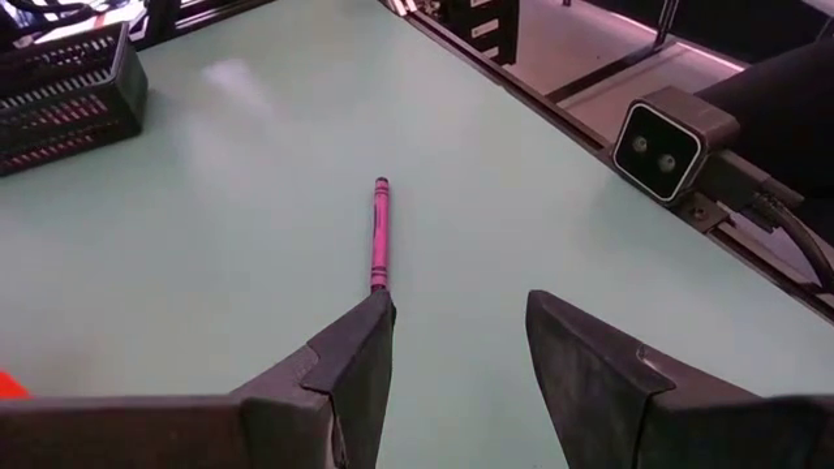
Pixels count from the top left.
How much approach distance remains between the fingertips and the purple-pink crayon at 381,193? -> Approximately 6.2 inches
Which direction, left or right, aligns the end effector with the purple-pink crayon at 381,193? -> Left
